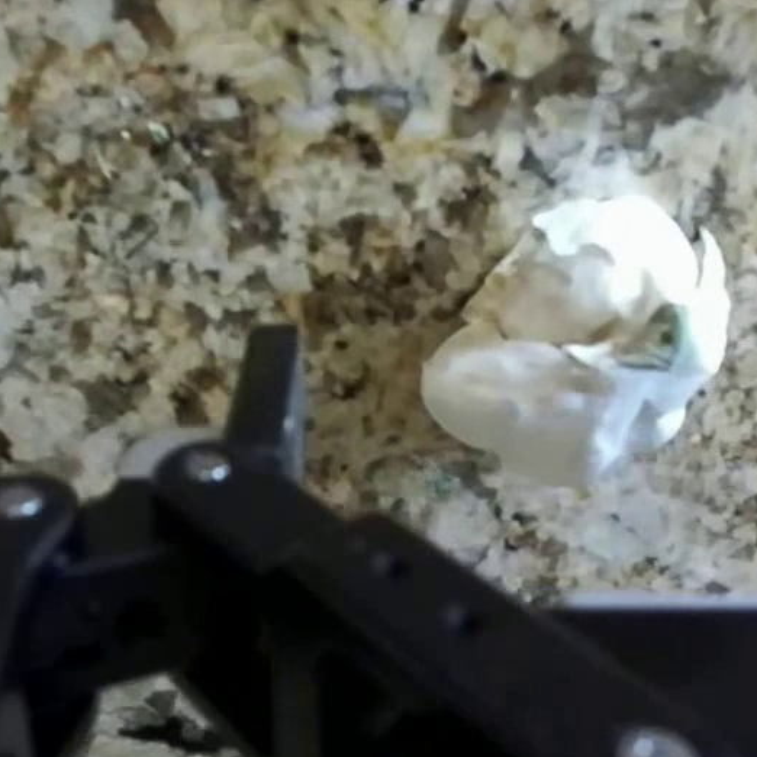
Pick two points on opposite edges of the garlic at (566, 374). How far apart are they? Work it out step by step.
True size ≈ 5.1 cm
Opposite edges: (503, 463), (675, 223)
Apparent size = √((675 - 503)² + (463 - 223)²) = 295 px
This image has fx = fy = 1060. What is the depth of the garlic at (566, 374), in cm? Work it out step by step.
Distance from the camera = focal length × true size / apparent size = 1060 × 5.1 / 295 = 18.3 cm
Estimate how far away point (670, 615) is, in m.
0.097
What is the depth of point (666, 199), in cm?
20.2
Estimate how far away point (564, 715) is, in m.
0.073
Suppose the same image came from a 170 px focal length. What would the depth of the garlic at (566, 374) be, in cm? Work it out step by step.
Distance from the camera = focal length × true size / apparent size = 170 × 5.1 / 295 = 2.9 cm
